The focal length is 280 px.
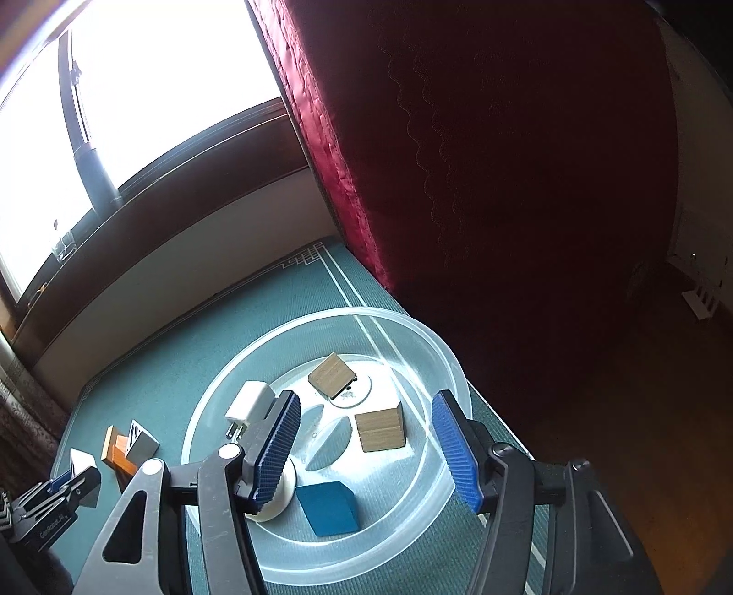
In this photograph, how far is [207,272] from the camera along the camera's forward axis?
48.6 cm

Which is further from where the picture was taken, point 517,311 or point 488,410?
point 517,311

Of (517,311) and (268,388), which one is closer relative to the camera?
(268,388)

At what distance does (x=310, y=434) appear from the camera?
8.05 inches

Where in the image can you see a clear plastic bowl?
(439,348)

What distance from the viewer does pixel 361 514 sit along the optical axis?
0.479 ft

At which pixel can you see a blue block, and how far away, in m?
[327,508], 0.142 m

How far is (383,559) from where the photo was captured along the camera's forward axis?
97 millimetres

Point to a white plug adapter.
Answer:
[249, 405]

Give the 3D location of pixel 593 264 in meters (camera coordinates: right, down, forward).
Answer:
(0.428, -0.109, 0.401)

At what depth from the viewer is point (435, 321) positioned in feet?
1.17

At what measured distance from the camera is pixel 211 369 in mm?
319

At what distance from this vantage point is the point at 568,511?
0.159ft

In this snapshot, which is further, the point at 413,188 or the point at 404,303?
the point at 404,303

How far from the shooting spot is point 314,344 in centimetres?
27.1

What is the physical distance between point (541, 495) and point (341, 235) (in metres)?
0.45

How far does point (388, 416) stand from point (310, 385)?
0.09 metres

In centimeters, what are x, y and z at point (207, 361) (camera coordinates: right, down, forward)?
(-21.8, 5.4, 33.6)

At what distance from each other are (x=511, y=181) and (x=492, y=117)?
0.267 ft

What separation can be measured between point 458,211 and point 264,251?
0.38 metres
